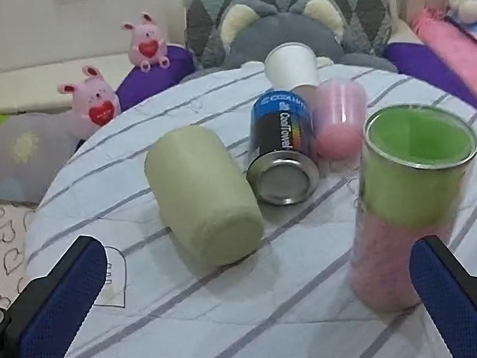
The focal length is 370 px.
Question: Suppose you list the objects from nearest to farthest relative to the camera. Is the pale green cup at (417, 151) listed earlier than the white paper cup at (291, 62)? Format: JSON
Answer: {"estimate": "yes"}

Question: If the picture were mirrored top-to-bottom, would the pale green cylinder at (205, 199) then sit nearer the bottom edge than the pink cup at (338, 99)? Format: JSON
Answer: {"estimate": "no"}

Question: If the camera faces along -z, as in OpenGL, which would have the larger z coordinate, the pink cup at (338, 99) or the pale green cup at (417, 151)? Format: JSON
Answer: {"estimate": "the pale green cup"}

Question: Counting the pale green cylinder at (205, 199) and the pink cup at (338, 99), how many lie further left in the image than the pink cup at (338, 99): none or one? Format: JSON
Answer: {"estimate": "one"}

Question: If a banner gradually covered the image from the bottom up, which of the pale green cylinder at (205, 199) or the pink cup at (338, 99) would be hidden first? Format: JSON
Answer: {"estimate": "the pale green cylinder"}

Question: To crop away whatever lies beyond the white paper cup at (291, 62), on the side opposite the pale green cylinder at (205, 199), which edge of the image would you trim, right or left? Format: JSON
Answer: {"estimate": "right"}

